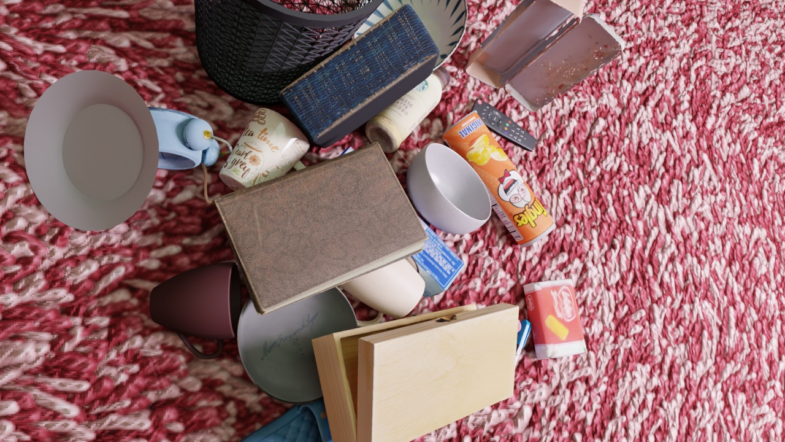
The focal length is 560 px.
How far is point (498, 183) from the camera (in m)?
0.821
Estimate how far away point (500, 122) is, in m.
0.912
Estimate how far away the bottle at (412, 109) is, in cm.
82.8
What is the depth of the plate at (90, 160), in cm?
61.8
